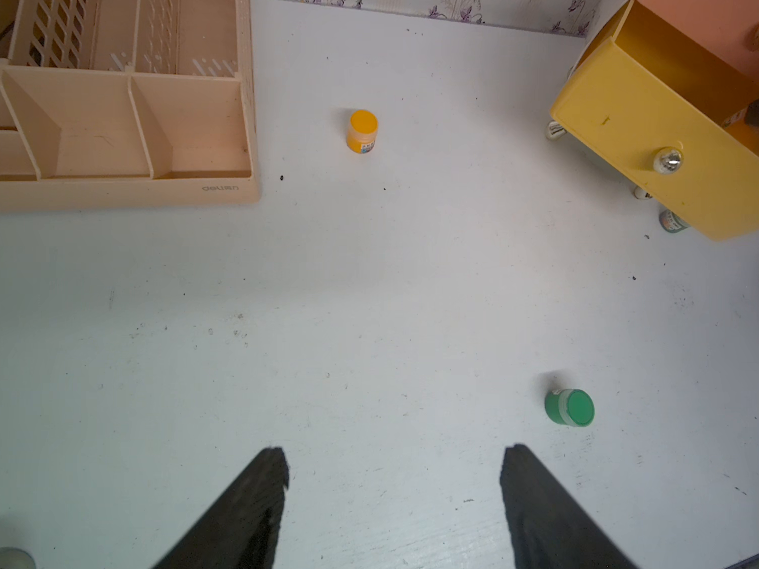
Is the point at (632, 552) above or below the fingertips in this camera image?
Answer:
below
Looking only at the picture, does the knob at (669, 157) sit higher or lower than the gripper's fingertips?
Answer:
higher
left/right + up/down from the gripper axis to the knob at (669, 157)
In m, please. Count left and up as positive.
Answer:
[-0.250, 0.034]
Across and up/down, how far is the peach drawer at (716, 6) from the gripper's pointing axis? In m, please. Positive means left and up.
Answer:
[-0.278, 0.146]
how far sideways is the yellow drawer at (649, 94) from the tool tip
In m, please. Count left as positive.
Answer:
-0.219
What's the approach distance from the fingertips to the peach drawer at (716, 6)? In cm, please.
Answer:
29.6
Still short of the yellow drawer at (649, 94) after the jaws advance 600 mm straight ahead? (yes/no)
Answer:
no
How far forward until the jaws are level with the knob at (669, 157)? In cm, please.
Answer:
25.7
